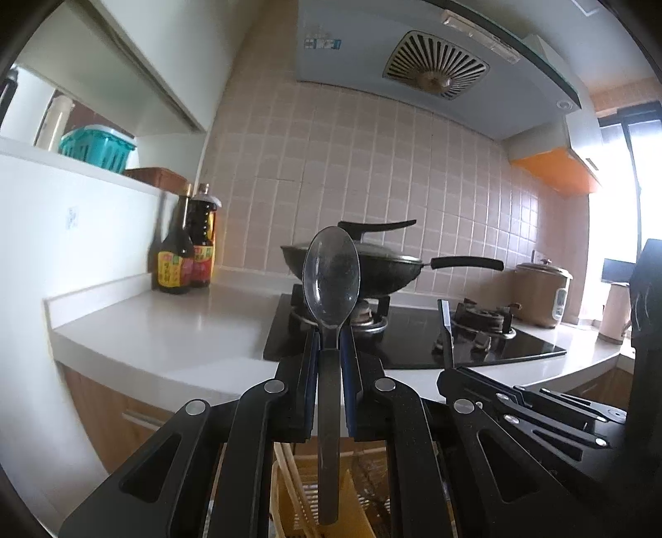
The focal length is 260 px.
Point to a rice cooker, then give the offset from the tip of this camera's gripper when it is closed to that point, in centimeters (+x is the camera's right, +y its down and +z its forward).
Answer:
[542, 290], offset (81.0, 2.5, 59.3)

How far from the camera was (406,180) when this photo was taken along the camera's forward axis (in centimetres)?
81.7

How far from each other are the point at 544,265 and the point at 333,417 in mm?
1031

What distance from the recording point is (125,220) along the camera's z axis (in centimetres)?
38.9

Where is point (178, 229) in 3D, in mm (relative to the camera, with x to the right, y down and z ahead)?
(-369, -109, 528)

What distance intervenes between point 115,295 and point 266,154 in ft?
2.03

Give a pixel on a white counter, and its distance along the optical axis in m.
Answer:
(165, 331), 0.325 m

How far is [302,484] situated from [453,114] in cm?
112.4

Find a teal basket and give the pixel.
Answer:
[97, 145]

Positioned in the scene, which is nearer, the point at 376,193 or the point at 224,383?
the point at 224,383

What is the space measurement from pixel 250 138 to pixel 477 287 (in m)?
1.01

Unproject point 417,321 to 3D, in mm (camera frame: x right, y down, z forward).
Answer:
(222, 120, 619)

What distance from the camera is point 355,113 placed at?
2.503 feet

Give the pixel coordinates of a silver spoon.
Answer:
[331,282]

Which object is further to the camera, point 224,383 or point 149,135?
point 149,135

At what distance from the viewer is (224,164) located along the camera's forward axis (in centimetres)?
73.3

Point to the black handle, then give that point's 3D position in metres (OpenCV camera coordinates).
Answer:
(469, 262), at (0.297, -0.025, 0.488)

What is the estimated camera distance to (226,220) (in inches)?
29.93

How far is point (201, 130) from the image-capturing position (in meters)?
0.66

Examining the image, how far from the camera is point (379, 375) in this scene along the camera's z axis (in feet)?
0.28

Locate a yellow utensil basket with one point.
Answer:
(314,497)

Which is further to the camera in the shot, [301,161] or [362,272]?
[301,161]

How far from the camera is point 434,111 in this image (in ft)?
2.57
